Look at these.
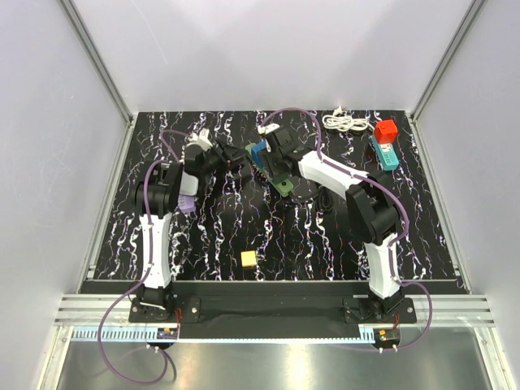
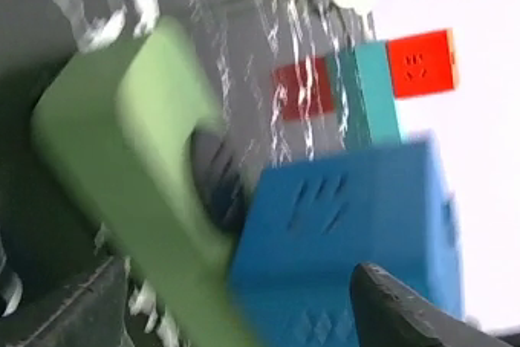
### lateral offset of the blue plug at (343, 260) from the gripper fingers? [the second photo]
Right 3cm

